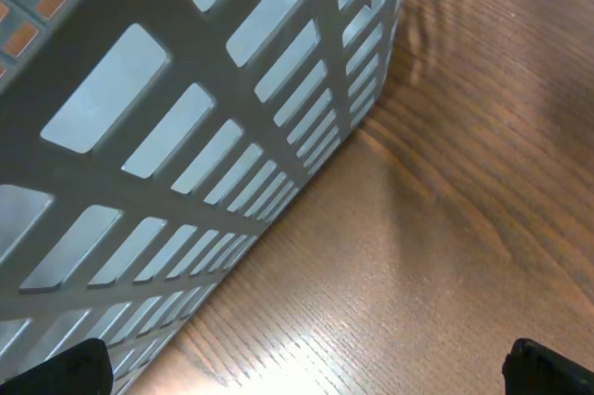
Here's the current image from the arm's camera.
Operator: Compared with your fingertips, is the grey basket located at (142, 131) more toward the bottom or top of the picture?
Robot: Top
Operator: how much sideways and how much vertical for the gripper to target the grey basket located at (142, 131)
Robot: Left: 3.3 centimeters; up: 5.1 centimeters
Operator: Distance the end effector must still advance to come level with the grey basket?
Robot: Approx. 1.4 centimeters
